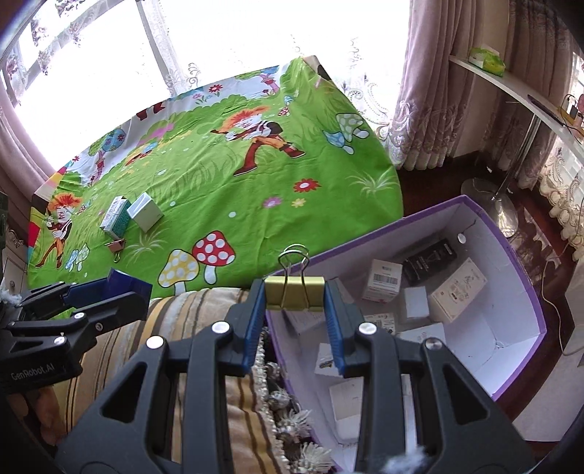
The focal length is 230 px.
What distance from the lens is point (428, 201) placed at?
982 mm

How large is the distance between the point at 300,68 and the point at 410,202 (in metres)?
0.831

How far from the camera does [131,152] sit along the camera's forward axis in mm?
512

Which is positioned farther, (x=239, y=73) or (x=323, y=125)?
(x=239, y=73)

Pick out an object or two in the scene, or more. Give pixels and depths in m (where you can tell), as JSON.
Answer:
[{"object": "green cartoon tablecloth", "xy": [226, 190], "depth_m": 0.321}, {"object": "gold binder clip", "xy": [294, 297], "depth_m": 0.116}, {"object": "purple box", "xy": [526, 292]}]

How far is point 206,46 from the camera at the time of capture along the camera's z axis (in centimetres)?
49.5

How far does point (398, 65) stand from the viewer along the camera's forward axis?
0.684 metres

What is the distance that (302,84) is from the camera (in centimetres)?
41.0

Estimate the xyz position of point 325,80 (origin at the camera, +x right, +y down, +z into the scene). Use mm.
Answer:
(52, -259, 336)

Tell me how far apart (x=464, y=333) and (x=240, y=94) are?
73.6 centimetres

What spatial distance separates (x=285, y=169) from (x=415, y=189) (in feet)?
3.091

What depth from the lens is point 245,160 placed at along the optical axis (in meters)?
0.357

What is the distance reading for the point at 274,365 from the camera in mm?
170

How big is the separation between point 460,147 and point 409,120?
0.519 metres

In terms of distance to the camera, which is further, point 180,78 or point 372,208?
point 180,78

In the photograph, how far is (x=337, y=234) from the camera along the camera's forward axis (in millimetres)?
253

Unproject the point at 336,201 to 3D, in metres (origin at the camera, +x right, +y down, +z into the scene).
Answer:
(0.051, -0.032, 0.281)

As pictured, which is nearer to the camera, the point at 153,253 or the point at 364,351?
the point at 364,351
